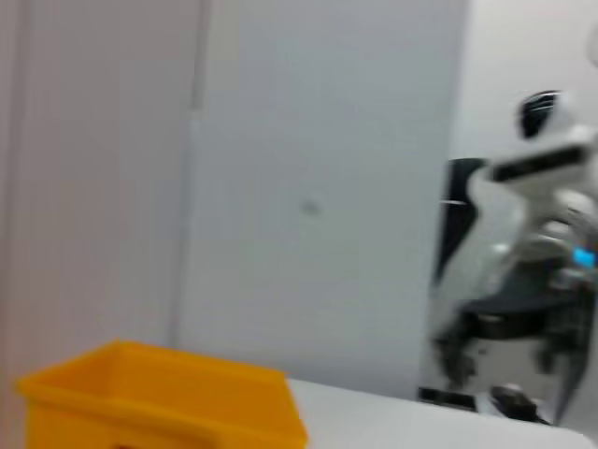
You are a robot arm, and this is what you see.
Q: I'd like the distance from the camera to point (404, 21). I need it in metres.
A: 0.838 m
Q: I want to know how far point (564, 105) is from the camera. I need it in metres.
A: 1.955 m
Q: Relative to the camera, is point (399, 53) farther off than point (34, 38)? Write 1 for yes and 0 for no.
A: 1
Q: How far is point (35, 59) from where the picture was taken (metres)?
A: 0.517 m
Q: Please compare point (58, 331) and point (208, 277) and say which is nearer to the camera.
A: Point (58, 331)
